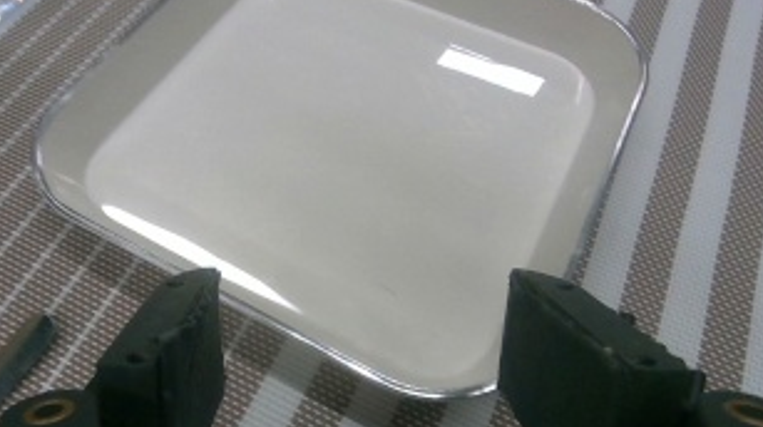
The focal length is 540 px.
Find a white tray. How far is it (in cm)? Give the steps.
Position in the image: (341, 137)
Endpoints: (152, 16), (579, 244)
Size in pixels = sqrt((579 - 152)**2 + (244 - 16)**2) = 484 px
True size ~ 16.4 cm
Depth = focal length * true size / size in pixels = 540 * 16.4 / 484 = 18.3 cm
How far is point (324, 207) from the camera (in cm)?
16.6
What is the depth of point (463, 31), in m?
0.200
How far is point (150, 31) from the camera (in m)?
0.191
